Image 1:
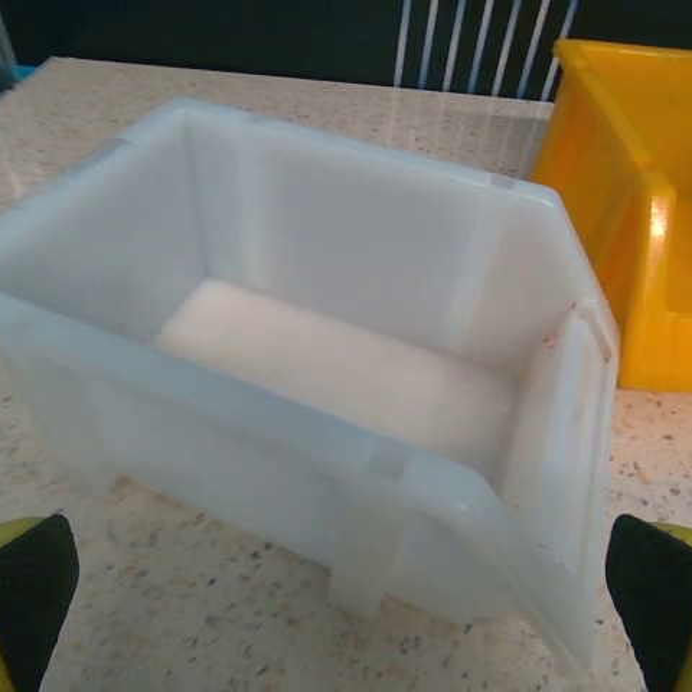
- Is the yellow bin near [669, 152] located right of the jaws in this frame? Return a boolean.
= True
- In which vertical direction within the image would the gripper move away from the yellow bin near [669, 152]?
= down
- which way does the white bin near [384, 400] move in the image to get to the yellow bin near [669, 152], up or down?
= up
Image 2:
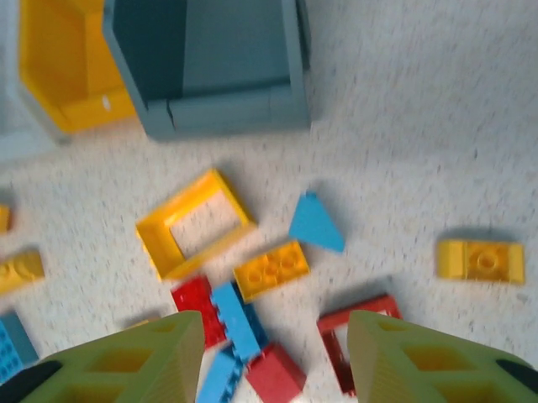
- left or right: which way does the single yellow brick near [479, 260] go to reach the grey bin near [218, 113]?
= left
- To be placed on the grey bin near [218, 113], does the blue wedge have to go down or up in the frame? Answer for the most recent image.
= up
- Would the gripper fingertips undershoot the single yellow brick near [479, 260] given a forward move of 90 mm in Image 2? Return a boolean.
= True
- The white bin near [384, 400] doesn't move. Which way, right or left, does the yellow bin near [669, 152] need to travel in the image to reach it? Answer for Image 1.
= left
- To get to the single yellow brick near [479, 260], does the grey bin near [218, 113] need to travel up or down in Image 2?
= down
